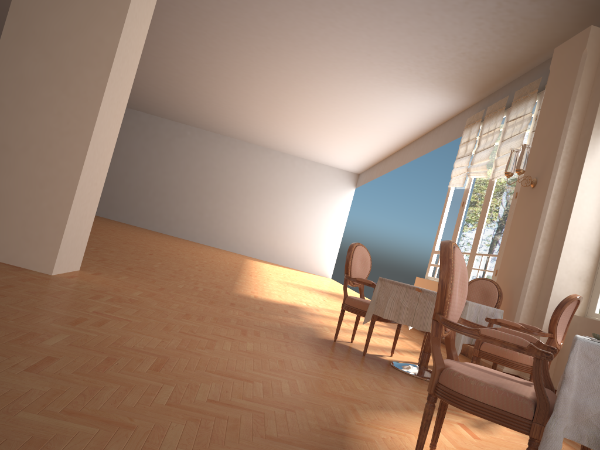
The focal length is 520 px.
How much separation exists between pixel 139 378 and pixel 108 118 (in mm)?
2900

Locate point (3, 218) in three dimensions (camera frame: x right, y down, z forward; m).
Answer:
(-2.37, -0.10, 4.14)

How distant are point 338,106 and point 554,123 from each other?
685 centimetres

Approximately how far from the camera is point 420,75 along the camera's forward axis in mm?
8515

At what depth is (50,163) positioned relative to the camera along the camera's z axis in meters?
4.18

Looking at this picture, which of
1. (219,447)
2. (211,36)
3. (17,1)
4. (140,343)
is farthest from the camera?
(211,36)

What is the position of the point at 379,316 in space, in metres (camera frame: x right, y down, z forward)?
(0.64, 0.68, 4.18)

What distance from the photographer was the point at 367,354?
177 inches

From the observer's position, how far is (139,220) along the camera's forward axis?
730 inches

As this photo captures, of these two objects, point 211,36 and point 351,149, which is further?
point 351,149

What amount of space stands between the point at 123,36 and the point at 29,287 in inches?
85.5

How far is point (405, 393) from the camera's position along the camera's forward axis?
337 cm

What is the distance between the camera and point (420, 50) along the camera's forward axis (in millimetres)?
7593

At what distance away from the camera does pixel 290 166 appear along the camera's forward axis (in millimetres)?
19038

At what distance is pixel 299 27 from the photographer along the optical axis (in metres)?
7.94

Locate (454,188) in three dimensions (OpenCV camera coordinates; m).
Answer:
(2.59, -0.71, 8.72)

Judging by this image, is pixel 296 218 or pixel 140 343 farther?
pixel 296 218

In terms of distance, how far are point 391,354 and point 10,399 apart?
11.7ft

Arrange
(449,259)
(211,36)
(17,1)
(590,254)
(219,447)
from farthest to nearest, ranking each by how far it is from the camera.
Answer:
(211,36)
(590,254)
(17,1)
(449,259)
(219,447)

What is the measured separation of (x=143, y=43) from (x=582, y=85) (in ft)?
13.5

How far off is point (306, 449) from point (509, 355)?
2227 millimetres

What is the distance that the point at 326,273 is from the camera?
19114 mm

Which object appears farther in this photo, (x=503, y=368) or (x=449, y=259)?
(x=503, y=368)
